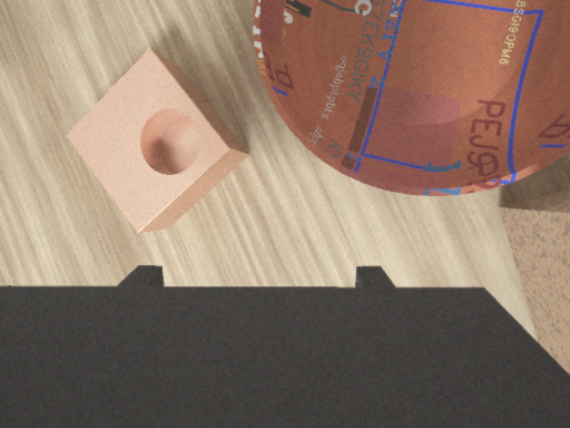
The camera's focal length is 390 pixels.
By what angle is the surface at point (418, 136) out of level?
about 33 degrees
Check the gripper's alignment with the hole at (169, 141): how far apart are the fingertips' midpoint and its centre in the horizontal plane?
about 81 mm
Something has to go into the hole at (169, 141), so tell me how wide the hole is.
about 32 mm
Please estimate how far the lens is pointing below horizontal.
about 77 degrees
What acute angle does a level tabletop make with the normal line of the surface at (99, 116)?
about 90 degrees
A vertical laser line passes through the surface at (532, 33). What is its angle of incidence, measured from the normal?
about 32 degrees
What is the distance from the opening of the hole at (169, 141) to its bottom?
about 18 mm
